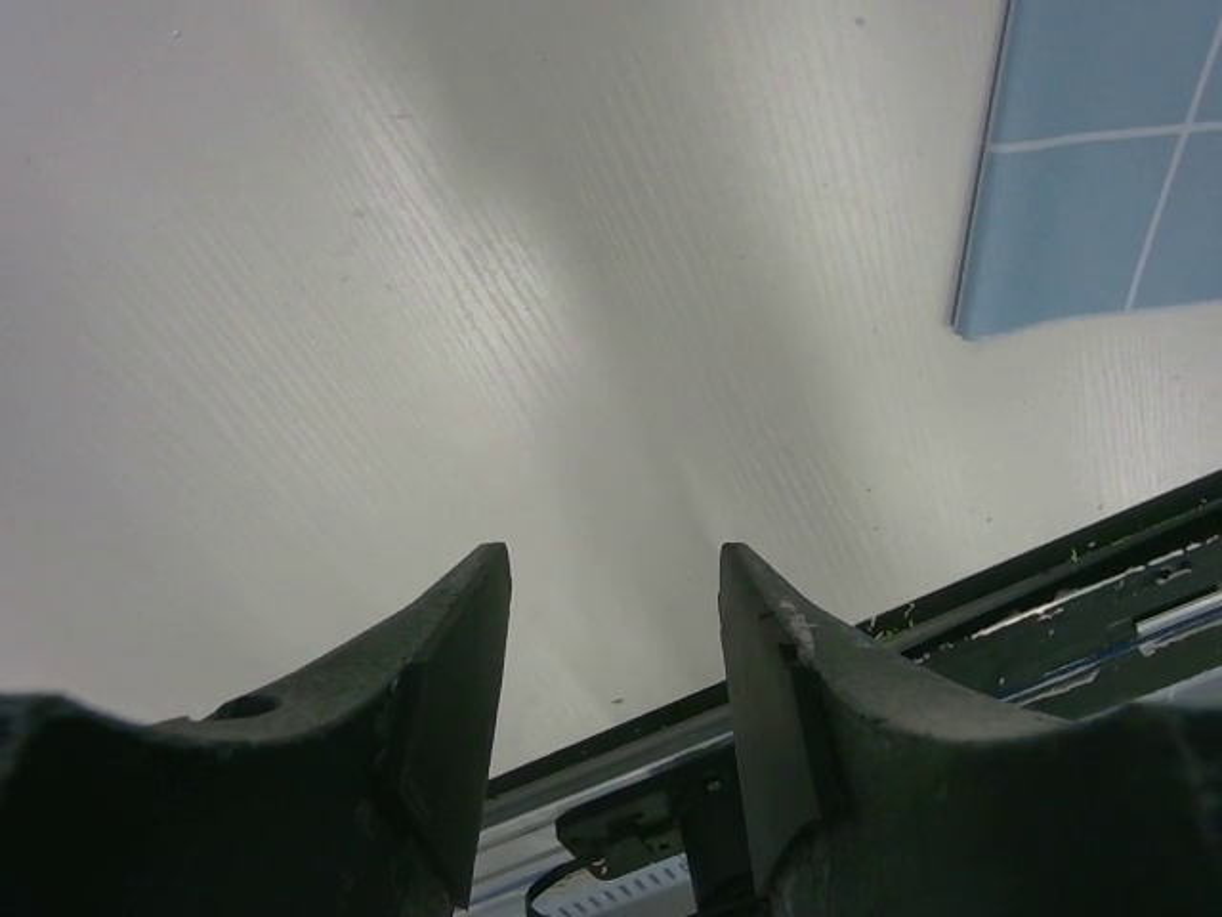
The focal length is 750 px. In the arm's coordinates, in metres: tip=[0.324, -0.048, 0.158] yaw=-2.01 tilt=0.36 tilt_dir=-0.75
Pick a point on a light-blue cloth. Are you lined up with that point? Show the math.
Light-blue cloth: pixel (1096, 214)
Going straight down, the gripper lands at: (567, 309)
Error right in the image ≈ 0.202 m
Error up in the image ≈ 0.028 m
Image right, in the arm's axes = (cos(yaw), sin(yaw)) = (cos(-2.01), sin(-2.01)) = (-0.425, -0.905)
Image up, in the arm's axes = (-sin(yaw), cos(yaw)) = (0.905, -0.425)
Move = error right × image right + error up × image up = 0.202 × (-0.425, -0.905) + 0.028 × (0.905, -0.425) = (-0.061, -0.195) m
New position = tip + move = (0.324, -0.048) + (-0.061, -0.195) = (0.263, -0.243) m
Length of the move = √((-0.061)² + (-0.195)²) = 0.204 m
Lined up (within 0.02 m)? 0.204 ≥ 0.02, so no
